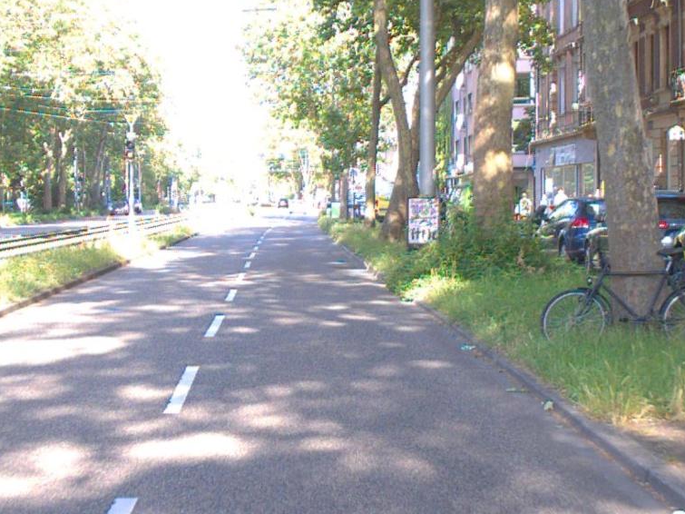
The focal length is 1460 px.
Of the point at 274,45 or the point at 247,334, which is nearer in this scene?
the point at 247,334

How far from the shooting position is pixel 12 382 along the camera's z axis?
1244 cm

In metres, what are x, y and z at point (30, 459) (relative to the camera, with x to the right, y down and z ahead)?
(-1.88, 1.16, 8.86)

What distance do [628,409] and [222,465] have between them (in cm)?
290

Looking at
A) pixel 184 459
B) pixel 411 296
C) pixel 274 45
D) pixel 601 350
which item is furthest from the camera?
pixel 274 45

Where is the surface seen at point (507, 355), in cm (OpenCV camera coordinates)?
(156, 88, 1393)

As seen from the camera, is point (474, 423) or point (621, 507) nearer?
point (621, 507)

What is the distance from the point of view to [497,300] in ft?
57.2

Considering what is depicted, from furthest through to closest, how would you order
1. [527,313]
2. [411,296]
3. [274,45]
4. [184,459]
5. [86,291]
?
[274,45] > [86,291] > [411,296] > [527,313] > [184,459]

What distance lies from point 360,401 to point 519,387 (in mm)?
1673

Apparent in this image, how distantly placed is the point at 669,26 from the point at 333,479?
1763 inches

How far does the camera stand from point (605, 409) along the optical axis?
392 inches

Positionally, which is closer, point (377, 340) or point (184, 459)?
point (184, 459)

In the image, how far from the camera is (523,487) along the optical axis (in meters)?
8.10

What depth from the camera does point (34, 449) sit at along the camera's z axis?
912 cm

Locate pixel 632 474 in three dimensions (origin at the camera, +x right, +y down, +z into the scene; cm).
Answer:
(165, 118, 840)

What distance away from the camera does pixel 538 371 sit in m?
12.5

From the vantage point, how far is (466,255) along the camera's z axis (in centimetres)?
2304

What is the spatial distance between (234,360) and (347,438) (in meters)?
4.72

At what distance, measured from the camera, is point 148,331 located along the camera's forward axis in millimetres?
17334

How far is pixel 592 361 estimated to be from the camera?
12.0 metres

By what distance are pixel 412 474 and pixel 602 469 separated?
115 centimetres

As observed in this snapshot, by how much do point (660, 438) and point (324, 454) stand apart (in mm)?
2095
